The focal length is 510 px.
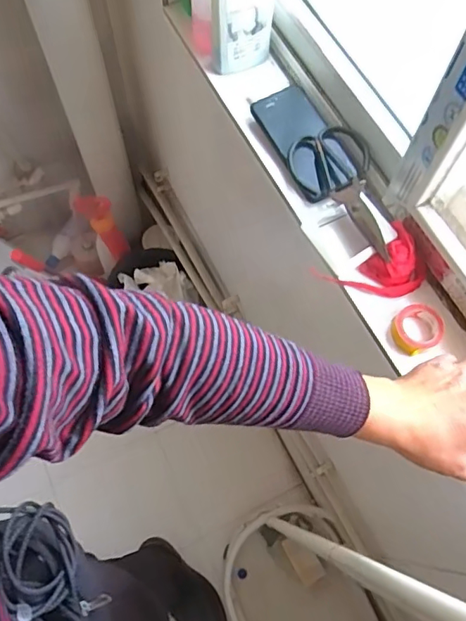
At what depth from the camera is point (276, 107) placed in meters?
0.720

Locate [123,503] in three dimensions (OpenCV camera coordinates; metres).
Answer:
(-0.305, 0.540, 1.434)

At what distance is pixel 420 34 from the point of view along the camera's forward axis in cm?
91.0

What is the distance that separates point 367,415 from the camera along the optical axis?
420 mm

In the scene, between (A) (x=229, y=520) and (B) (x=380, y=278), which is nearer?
(B) (x=380, y=278)

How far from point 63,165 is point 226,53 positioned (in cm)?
88.1

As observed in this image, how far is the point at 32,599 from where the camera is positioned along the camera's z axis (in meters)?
0.456

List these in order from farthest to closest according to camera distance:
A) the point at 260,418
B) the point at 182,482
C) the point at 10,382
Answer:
1. the point at 182,482
2. the point at 260,418
3. the point at 10,382

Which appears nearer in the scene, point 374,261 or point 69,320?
point 69,320

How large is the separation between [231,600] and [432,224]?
3.391ft

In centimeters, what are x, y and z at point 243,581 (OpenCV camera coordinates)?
(2.8, 69.7, 131.4)

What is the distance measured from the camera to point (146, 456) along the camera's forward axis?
4.815ft

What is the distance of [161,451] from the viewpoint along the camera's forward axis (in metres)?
1.467

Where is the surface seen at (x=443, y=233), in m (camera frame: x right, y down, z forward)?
(0.238, -0.088, 0.580)

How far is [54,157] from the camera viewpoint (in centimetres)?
145.5

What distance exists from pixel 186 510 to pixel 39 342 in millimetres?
1293

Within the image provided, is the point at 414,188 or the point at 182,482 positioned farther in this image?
the point at 182,482

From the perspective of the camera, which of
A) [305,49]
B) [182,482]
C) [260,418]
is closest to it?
[260,418]

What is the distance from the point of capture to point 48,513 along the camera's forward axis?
0.483 meters

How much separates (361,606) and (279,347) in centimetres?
114.7

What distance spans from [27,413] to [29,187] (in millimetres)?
1384

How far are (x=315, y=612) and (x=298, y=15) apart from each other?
130.2 centimetres

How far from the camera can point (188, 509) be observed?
1.424 m
